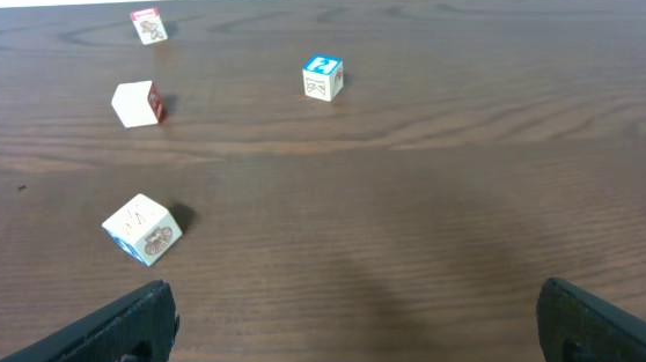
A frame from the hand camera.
the hand-picture block at x=137, y=98 left-right offset: left 190 mm
axial distance tip to the hand-picture block at x=137, y=98: 253 mm
